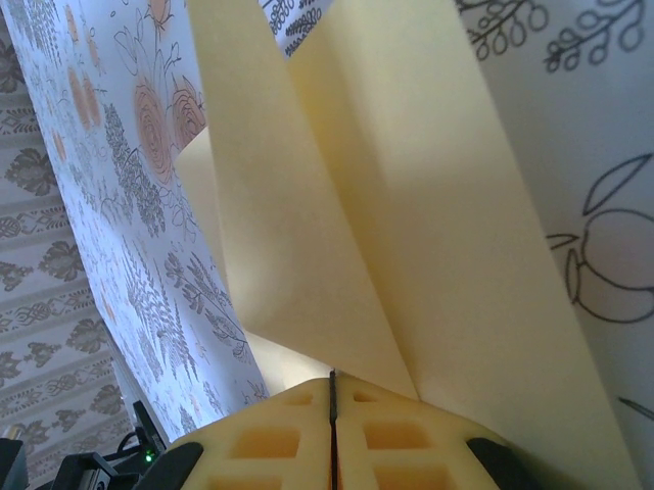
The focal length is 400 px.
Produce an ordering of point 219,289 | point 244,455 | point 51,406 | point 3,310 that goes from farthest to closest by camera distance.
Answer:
point 51,406, point 3,310, point 219,289, point 244,455

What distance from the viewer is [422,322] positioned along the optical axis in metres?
0.070

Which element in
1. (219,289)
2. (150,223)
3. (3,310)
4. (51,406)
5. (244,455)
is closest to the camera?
(244,455)

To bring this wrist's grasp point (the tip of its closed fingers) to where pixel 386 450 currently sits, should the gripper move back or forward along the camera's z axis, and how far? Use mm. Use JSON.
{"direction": "back", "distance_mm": 33}

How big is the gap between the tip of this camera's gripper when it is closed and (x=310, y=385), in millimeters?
12

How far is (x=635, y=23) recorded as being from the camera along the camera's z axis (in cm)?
3.7

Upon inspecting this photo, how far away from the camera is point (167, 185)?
0.534ft

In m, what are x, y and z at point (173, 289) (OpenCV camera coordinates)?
(-0.081, 0.023, 0.206)

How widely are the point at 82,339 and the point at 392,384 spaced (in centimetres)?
75.1

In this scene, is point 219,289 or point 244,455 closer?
point 244,455

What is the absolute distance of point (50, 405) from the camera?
670 millimetres

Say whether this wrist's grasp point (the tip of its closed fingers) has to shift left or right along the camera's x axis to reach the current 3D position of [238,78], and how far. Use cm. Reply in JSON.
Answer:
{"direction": "left", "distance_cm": 1.7}

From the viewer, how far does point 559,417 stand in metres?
0.055

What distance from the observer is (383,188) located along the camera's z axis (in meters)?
0.067

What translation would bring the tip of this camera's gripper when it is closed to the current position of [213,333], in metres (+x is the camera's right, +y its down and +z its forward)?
(-0.052, 0.003, 0.078)

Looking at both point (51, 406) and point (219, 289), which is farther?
point (51, 406)

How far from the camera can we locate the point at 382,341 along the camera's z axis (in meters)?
0.077

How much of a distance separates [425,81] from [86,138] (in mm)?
295

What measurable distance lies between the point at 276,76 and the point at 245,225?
0.089ft

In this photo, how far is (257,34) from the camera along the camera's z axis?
0.066 m

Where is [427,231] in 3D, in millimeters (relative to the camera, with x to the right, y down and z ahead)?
(15, -2, 63)

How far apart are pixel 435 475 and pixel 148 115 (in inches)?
6.15

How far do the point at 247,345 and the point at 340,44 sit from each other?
0.109 m

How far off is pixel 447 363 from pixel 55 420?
83.7 cm

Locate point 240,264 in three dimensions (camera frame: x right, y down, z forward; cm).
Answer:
(-1.8, 0.4, 8.0)

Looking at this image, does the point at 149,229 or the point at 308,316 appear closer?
the point at 308,316

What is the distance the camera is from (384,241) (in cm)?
7.1
